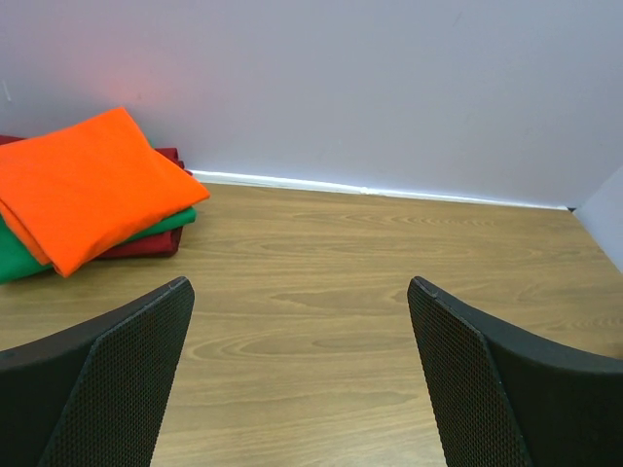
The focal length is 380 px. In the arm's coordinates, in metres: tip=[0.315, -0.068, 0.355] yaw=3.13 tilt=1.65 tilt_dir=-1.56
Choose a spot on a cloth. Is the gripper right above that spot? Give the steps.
Cloth: at (102, 185)
Going straight down, the gripper lands: below the picture
Error right in the picture ≈ -0.212 m
Error up in the picture ≈ 0.291 m
Picture right, in the arm's axes = (cos(yaw), sin(yaw)) = (cos(3.13), sin(3.13)) = (-1.000, 0.012)
Picture up, in the arm's axes = (-sin(yaw), cos(yaw)) = (-0.012, -1.000)
Move = error right × picture right + error up × picture up = -0.212 × (-1.000, 0.012) + 0.291 × (-0.012, -1.000) = (0.209, -0.294) m
Goal = tip + move = (0.315, -0.068) + (0.209, -0.294) = (0.524, -0.362) m
Distance to move = √(0.209² + (-0.294)²) = 0.361 m
Lined up (within 0.02 m)? 0.361 ≥ 0.02, so no
